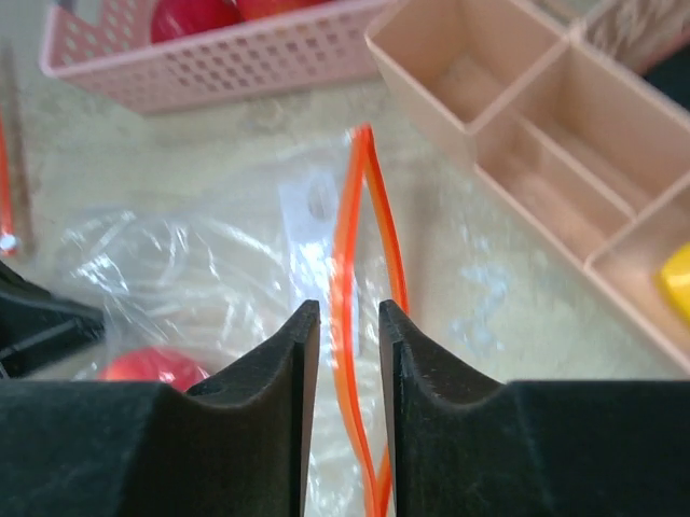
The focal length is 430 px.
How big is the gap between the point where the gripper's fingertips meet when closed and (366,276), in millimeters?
152

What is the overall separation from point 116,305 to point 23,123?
0.844 feet

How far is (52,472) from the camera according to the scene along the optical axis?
3.0 centimetres

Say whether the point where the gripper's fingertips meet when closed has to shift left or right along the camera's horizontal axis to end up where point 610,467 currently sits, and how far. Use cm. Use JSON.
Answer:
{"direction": "right", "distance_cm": 2.0}

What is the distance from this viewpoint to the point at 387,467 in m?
0.261

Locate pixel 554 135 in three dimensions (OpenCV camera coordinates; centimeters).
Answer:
(12.6, -8.0, 26.2)

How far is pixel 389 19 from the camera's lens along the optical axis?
228mm

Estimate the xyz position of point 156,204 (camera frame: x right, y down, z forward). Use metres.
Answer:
(-0.174, -0.054, 0.376)

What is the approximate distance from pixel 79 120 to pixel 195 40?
0.761 ft

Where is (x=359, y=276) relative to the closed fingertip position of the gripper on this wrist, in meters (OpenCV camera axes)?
(0.006, -0.007, 0.153)

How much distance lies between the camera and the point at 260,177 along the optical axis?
34.4 centimetres

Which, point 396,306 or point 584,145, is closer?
point 396,306

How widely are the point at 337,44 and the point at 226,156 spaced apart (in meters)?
0.134

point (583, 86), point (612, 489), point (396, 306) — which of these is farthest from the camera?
point (583, 86)

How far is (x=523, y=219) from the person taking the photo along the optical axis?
0.239m

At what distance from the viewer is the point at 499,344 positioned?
265 mm

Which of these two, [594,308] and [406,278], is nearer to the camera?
[594,308]

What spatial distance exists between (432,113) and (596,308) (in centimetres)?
15.0

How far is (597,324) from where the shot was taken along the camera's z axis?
0.249 metres

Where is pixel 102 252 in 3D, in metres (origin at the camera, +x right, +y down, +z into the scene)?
(-0.231, -0.011, 0.390)

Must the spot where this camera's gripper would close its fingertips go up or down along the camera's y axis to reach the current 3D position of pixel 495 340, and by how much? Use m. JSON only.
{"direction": "down", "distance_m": 0.033}

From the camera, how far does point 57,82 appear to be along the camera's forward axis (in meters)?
0.449

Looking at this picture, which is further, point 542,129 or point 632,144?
point 542,129

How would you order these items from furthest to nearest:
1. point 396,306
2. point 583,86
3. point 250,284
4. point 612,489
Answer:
1. point 250,284
2. point 583,86
3. point 396,306
4. point 612,489

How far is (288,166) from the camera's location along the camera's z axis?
0.336 m

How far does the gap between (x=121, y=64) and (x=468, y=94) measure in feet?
0.818

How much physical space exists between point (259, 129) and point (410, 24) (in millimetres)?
159
